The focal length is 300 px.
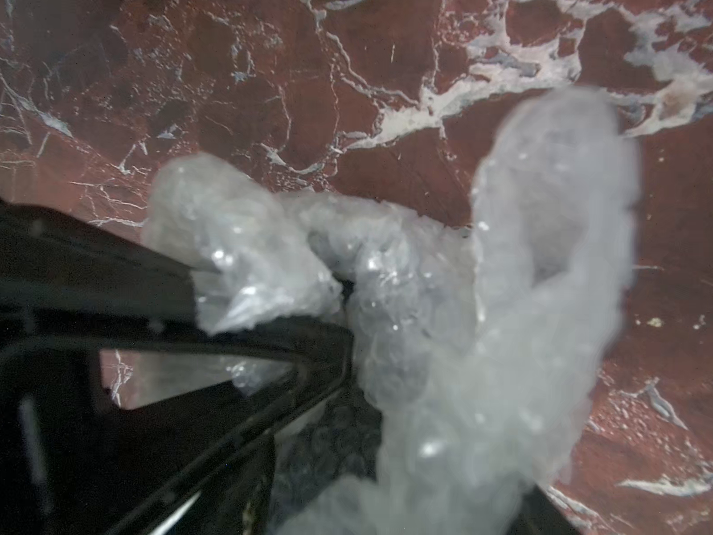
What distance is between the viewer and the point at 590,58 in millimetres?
129

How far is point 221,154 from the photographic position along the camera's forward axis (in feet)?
0.615

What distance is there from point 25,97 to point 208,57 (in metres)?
0.167

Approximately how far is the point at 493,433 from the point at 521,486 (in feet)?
0.056

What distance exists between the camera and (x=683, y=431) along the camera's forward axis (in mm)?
126

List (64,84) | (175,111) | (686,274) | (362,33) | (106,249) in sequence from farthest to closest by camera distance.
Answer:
(64,84)
(175,111)
(362,33)
(686,274)
(106,249)

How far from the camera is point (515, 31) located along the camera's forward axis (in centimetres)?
13.7

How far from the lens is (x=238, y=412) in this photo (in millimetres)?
76

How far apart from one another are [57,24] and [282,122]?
0.198 metres

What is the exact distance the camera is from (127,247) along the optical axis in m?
0.069

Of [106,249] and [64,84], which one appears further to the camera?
[64,84]

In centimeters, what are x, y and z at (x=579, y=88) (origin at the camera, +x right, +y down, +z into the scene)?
(10.1, -7.5, 13.0)

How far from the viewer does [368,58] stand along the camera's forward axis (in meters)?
0.158

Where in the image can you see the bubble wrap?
(479, 323)

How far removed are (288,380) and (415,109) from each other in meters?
0.134

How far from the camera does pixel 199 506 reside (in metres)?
0.065

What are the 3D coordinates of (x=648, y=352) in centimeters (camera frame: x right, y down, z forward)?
(13.0, 3.5, 12.9)

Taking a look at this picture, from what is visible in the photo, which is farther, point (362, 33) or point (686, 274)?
point (362, 33)
